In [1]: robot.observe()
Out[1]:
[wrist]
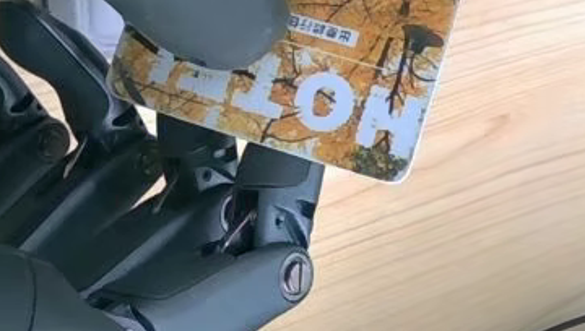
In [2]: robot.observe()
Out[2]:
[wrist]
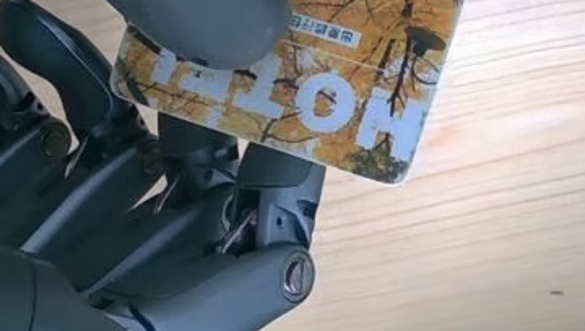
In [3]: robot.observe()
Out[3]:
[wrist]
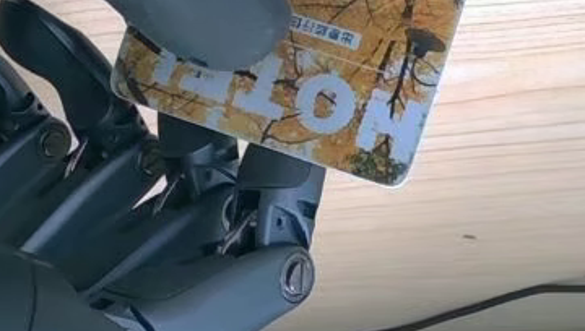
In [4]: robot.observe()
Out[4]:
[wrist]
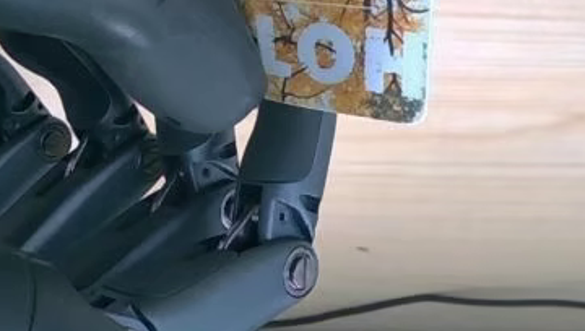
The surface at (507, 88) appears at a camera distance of 0.258 m.
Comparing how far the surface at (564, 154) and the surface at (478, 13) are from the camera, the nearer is the surface at (478, 13).
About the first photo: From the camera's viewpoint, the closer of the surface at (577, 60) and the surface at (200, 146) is the surface at (200, 146).
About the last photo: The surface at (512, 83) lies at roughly 0.255 m from the camera.
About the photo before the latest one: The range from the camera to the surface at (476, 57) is 0.239 m.
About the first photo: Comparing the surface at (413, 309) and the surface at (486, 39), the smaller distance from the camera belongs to the surface at (486, 39).
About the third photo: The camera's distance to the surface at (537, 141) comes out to 0.278 m.
